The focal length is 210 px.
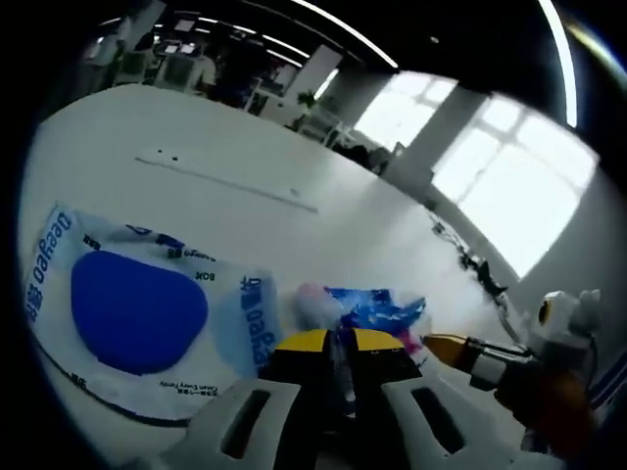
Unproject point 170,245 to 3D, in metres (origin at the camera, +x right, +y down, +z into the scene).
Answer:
(-0.128, 0.003, 0.126)

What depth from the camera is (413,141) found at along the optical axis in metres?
2.661

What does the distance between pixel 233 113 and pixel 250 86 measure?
180.4cm

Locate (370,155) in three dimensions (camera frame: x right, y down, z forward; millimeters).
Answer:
(480, -1132, 2550)

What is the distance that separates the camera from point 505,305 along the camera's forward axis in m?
0.681

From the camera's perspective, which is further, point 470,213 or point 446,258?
point 470,213

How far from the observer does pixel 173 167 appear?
0.642 feet

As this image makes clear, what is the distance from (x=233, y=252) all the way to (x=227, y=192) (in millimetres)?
100

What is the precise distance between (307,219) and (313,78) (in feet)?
18.231

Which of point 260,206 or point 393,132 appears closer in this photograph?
point 260,206

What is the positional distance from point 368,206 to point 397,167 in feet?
2.804

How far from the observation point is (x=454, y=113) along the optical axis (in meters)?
2.136

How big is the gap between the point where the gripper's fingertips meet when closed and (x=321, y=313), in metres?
0.018

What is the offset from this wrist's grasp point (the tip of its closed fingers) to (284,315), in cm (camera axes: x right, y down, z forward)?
(-3.7, 0.9, 3.2)

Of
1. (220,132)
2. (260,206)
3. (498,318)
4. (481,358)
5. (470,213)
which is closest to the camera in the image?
(481,358)

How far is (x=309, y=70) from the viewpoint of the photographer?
12.626ft

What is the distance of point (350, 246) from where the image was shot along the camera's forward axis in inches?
11.94

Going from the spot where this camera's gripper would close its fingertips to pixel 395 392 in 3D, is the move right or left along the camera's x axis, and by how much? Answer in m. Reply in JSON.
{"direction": "right", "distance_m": 0.023}

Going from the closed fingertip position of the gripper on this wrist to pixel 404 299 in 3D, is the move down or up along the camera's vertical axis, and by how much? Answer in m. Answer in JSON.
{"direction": "down", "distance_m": 0.032}

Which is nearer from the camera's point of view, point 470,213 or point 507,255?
point 507,255

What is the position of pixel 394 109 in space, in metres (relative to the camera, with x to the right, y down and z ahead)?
(1.074, -2.366, 3.079)

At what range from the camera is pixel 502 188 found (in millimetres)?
1641

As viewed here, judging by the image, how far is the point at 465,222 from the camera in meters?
1.963

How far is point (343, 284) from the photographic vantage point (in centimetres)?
22.7

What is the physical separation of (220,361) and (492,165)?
2638 millimetres

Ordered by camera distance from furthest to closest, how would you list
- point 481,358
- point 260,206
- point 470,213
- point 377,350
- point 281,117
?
1. point 281,117
2. point 470,213
3. point 260,206
4. point 481,358
5. point 377,350

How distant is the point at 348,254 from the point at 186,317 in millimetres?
217
